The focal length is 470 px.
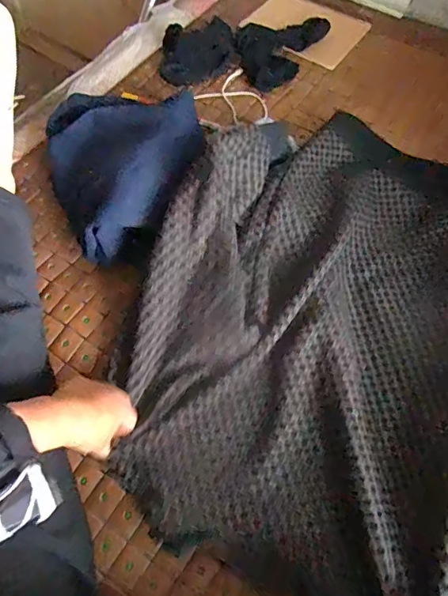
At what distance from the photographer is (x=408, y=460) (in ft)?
1.699

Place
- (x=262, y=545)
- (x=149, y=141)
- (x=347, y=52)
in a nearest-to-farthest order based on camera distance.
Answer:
1. (x=262, y=545)
2. (x=149, y=141)
3. (x=347, y=52)

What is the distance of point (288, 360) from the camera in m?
0.571

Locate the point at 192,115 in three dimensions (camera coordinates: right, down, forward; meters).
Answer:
(-0.046, -0.269, 0.696)

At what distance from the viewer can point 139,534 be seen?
50.5 cm

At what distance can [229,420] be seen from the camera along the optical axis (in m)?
0.553

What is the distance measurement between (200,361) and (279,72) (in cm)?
58.9

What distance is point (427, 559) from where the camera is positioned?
0.455m

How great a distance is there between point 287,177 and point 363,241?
141 millimetres

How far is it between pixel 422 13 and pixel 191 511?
3.236 feet

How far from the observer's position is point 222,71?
2.809 ft

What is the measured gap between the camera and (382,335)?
598 millimetres

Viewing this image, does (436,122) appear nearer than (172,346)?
No

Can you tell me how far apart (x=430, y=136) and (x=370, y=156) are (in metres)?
0.154

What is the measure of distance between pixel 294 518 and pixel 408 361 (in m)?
0.229

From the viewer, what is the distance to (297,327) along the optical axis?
1.913ft

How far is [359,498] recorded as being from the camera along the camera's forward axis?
0.481m

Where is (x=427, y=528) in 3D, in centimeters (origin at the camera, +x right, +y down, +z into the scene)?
(20.4, 23.1, 47.2)

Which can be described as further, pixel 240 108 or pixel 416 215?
pixel 240 108

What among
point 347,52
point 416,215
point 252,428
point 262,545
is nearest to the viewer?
point 262,545

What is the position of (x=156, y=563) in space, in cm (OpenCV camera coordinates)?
(-7.1, 28.0, 49.6)

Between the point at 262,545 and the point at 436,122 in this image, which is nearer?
the point at 262,545

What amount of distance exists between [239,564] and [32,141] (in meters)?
0.689
